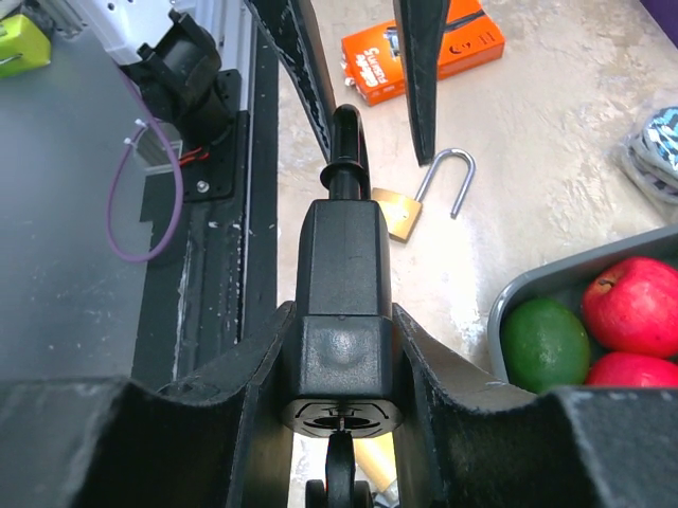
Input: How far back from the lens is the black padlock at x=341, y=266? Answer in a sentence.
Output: The estimated depth of the black padlock at x=341, y=266 from the camera is 3.6 in.
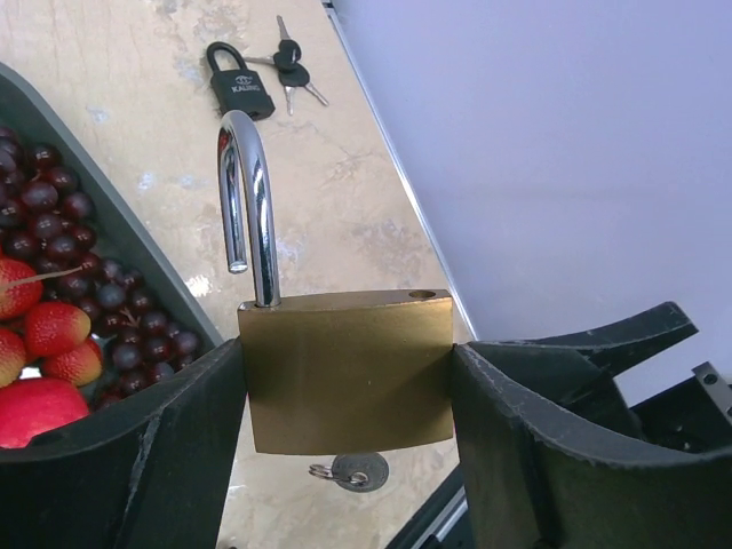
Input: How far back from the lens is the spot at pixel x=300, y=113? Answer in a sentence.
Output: The estimated depth of the spot at pixel x=300, y=113 from the camera is 21.3 in.
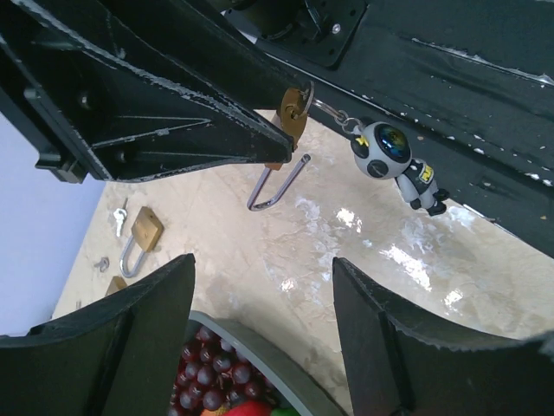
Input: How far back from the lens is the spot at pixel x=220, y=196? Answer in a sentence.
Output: The estimated depth of the spot at pixel x=220, y=196 from the camera is 17.0 in.
